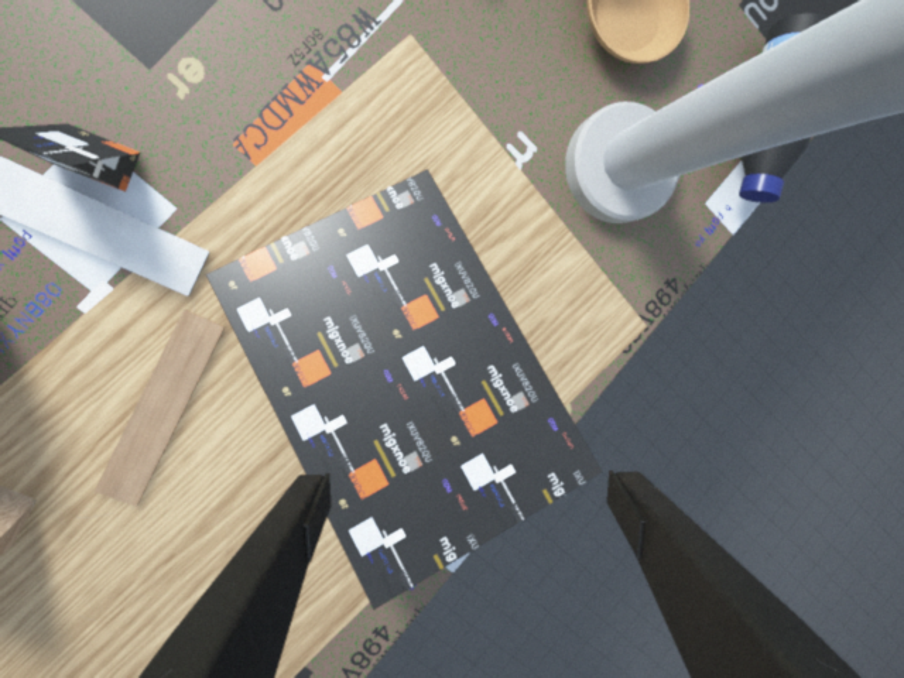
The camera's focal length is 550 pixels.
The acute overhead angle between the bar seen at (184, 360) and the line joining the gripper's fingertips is 64°.
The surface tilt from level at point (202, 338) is 0°.
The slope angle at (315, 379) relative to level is 17°.
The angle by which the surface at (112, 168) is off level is 90°.
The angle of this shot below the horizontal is 77°.
